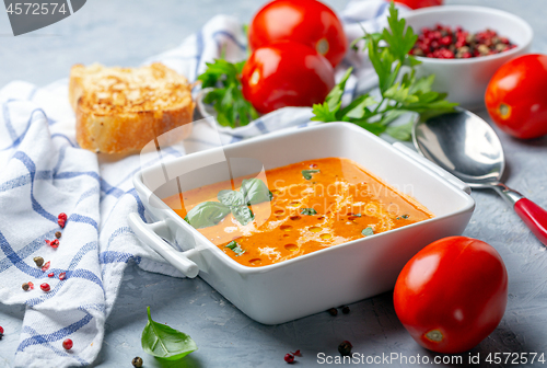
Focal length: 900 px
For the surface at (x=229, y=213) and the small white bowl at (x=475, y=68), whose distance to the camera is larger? The small white bowl at (x=475, y=68)
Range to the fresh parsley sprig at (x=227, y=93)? Around 657 millimeters
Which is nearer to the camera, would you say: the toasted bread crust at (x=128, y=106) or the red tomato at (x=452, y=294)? The red tomato
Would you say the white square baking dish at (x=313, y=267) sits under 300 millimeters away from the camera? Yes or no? No
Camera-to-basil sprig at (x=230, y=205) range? Around 509 millimeters
